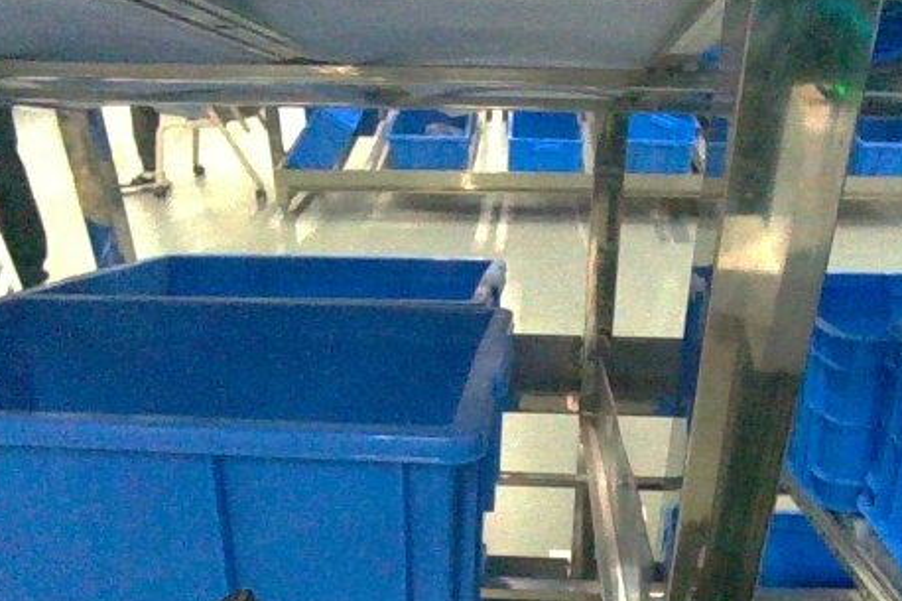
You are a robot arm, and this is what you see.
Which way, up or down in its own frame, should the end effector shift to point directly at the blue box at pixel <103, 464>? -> down
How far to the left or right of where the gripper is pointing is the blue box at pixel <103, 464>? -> left by 22.9 cm
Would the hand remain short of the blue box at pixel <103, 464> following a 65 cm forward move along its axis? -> no
